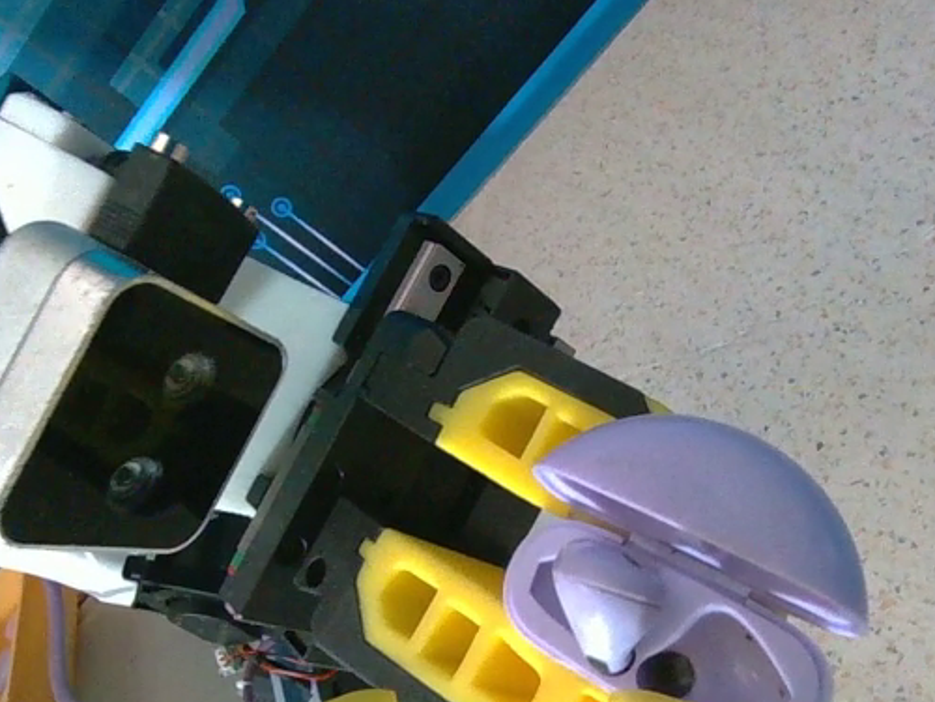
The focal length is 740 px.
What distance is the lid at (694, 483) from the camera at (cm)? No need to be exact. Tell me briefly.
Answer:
Approximately 9 cm.
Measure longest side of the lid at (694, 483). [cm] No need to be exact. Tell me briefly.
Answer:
Around 4 cm, longest side.
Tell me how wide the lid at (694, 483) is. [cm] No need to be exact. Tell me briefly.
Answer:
Around 2 cm across.
